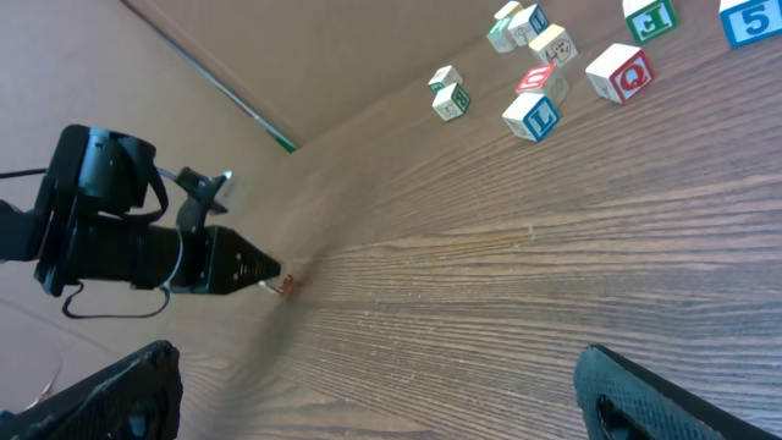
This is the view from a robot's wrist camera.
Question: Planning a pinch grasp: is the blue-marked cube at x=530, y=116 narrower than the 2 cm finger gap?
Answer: No.

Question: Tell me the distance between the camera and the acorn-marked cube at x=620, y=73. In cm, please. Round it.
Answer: Around 29 cm.

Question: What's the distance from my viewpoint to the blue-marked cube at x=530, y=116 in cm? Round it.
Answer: Around 34 cm.

